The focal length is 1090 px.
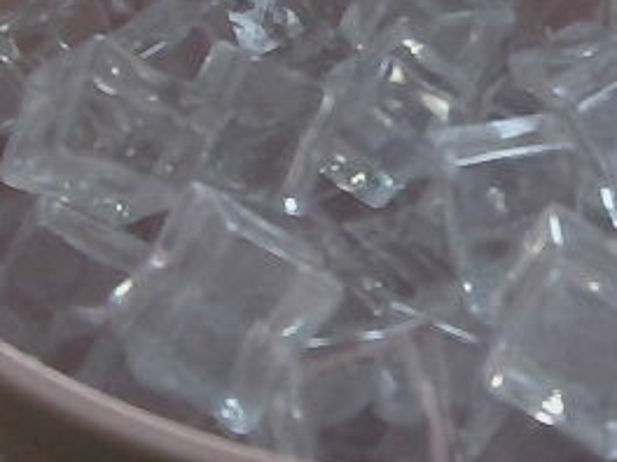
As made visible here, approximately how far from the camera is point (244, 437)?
0.148 m

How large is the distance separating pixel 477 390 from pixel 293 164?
0.180ft

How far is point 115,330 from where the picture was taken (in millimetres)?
158

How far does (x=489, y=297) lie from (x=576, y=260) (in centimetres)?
1.6

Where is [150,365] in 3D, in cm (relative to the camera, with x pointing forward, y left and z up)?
(15.5, 2.2, -1.8)

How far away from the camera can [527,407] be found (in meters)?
0.147

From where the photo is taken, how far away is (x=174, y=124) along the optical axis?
18.7cm

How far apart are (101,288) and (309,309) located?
32 mm

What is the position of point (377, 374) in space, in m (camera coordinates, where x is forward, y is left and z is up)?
(0.152, -0.010, -0.020)

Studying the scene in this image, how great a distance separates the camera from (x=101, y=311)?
16.2 cm

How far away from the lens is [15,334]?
16.3 cm

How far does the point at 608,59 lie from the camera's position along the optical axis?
0.619 ft

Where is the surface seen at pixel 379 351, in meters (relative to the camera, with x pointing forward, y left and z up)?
(0.153, -0.010, -0.017)

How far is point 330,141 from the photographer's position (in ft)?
0.620

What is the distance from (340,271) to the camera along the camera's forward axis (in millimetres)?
175

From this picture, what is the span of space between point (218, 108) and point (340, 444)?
0.219 ft

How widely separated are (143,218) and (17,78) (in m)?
0.042
